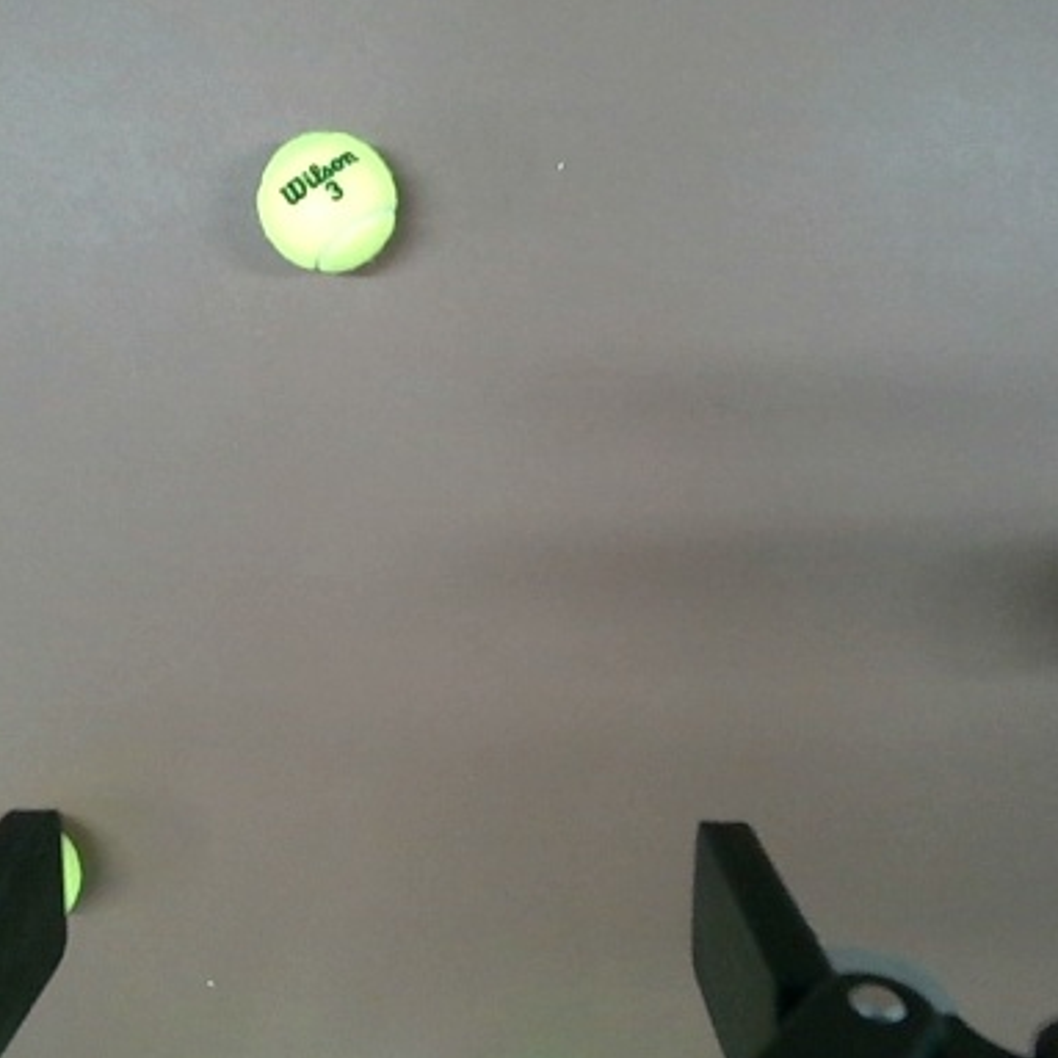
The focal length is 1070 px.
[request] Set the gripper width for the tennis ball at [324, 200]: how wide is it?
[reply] Looks like 2.6 in.
